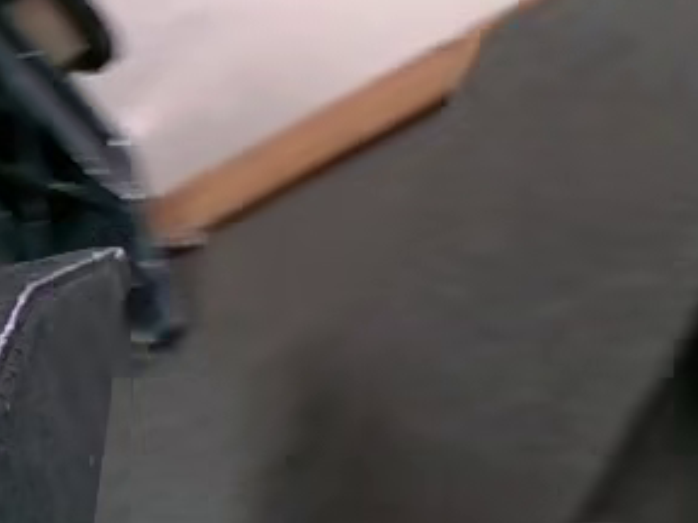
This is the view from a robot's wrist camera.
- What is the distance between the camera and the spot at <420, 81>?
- I'd say 18.2 cm.
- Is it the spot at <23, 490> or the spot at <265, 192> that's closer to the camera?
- The spot at <23, 490> is closer to the camera.
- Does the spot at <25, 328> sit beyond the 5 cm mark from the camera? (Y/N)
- Y
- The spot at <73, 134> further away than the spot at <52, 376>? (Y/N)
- Y
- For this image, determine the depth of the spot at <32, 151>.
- I'd say 14.5 cm.
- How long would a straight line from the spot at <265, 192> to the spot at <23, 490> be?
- About 11.8 cm.
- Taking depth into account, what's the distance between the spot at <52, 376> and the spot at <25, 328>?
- roughly 0.6 cm
